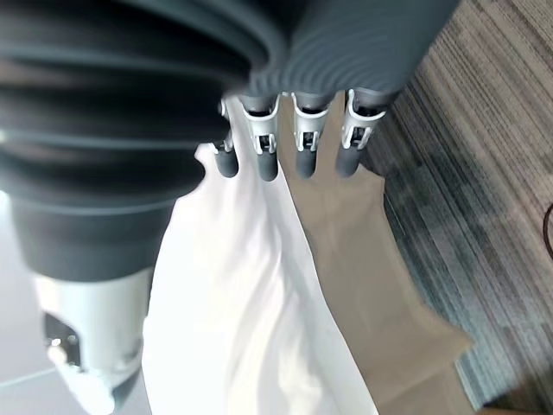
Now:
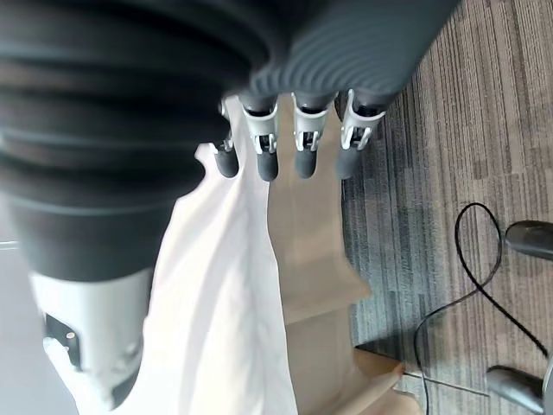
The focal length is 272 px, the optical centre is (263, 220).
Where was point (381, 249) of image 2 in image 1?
[470, 280]
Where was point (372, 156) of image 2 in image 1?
[419, 185]
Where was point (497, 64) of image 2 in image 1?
[517, 56]
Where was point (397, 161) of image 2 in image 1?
[449, 181]
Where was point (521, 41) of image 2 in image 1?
[531, 27]
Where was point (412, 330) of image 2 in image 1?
[550, 371]
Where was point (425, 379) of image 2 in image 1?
out of view
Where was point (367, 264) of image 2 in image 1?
[461, 300]
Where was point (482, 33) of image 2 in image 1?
[487, 35]
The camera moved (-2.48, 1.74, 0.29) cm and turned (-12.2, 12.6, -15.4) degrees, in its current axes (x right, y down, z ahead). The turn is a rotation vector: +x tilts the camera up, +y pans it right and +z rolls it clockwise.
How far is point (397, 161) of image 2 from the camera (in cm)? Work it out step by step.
Match in image 1: (449, 181)
Lens distortion: small
With the camera's turn undone = (449, 181) rotated by (12.2, -12.6, 15.4) degrees = (387, 168)
Parallax in x = 387 - 397 = -10 px
Pixels from centre = 387 - 263 = 124 px
Depth = (focal length * move right - pixels from centre * move ahead) / parallax = (272 * (-2.48) - 124 * 0.29) / (-10) = (-674.56 - 35.96) / (-10) = -710.52 / (-10) = 71.1 cm
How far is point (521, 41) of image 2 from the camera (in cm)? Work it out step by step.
Match in image 1: (531, 27)
Lens distortion: too large to triangulate
Depth by eye: about 53.5 cm
